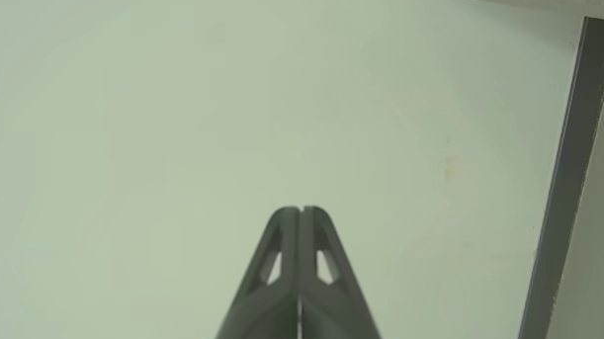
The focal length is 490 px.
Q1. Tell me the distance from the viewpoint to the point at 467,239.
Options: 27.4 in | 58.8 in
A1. 27.4 in

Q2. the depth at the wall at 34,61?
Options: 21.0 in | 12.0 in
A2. 21.0 in

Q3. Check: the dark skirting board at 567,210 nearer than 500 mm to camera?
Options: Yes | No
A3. No

